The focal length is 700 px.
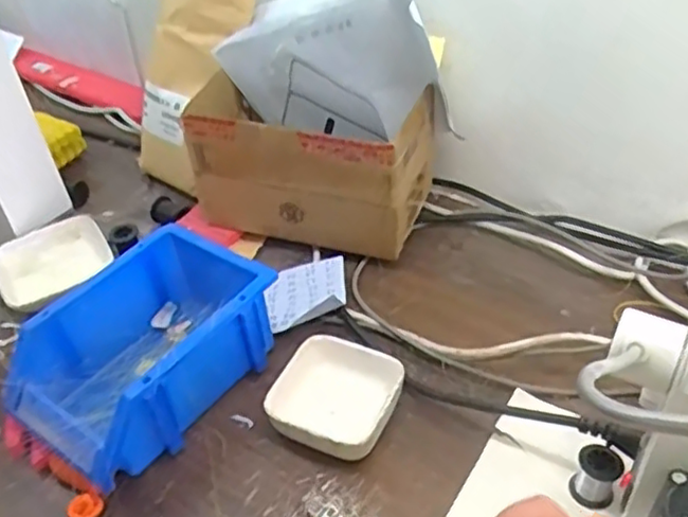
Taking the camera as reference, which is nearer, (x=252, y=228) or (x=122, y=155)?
(x=252, y=228)

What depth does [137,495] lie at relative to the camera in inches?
18.87

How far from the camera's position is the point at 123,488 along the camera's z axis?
0.481 m

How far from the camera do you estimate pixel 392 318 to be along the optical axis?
0.582 metres

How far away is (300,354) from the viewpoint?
527mm

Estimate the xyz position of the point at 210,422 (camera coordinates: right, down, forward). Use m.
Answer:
(-0.101, 0.124, 0.527)

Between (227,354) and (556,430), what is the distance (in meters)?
0.241

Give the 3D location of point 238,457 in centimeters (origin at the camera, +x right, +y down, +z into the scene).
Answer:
(-7.4, 14.0, 49.3)

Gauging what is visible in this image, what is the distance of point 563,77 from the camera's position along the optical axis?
598 millimetres

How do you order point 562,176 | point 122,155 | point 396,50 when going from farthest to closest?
point 122,155, point 562,176, point 396,50

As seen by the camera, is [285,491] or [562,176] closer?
[285,491]

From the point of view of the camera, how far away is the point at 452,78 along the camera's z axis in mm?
616

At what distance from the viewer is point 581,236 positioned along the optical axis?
2.094 feet

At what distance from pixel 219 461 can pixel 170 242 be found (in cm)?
19.2

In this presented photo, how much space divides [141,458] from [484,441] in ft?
0.775

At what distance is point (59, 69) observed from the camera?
3.163 ft

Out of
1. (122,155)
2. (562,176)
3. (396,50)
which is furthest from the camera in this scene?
(122,155)

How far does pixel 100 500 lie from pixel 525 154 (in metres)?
0.448

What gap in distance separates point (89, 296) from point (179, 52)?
286 mm

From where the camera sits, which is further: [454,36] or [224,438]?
[454,36]

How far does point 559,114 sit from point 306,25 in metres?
0.233

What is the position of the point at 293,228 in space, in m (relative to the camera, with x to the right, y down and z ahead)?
(-0.047, -0.028, 0.646)

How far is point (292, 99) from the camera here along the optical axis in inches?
26.12
